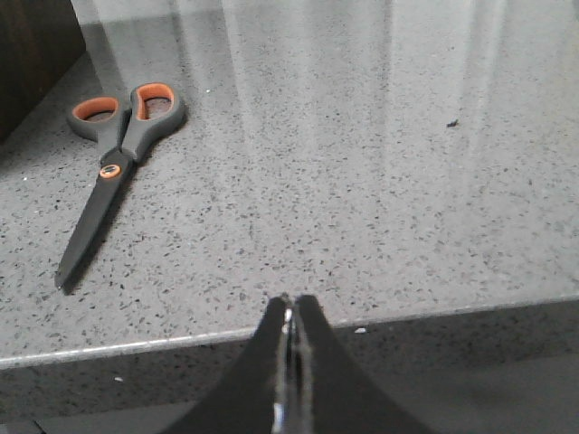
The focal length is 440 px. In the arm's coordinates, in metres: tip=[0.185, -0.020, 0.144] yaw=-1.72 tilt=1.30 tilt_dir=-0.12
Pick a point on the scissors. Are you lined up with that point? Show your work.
Scissors: at (120, 149)
Going straight down, the gripper lands at: (309, 404)
Offset right in the picture ≈ -0.103 m
Offset up in the picture ≈ 0.162 m
Picture right, in the arm's axes = (cos(yaw), sin(yaw)) = (cos(-1.72), sin(-1.72)) = (-0.149, -0.989)
Picture up, in the arm's axes = (-sin(yaw), cos(yaw)) = (0.989, -0.149)
Move = offset right × picture right + offset up × picture up = -0.103 × (-0.149, -0.989) + 0.162 × (0.989, -0.149) = (0.176, 0.078) m
Goal = tip + move = (0.185, -0.020) + (0.176, 0.078) = (0.361, 0.058) m
Distance to move = √(0.176² + 0.078²) = 0.193 m
Lined up (within 0.02 m)? 0.193 ≥ 0.02, so no
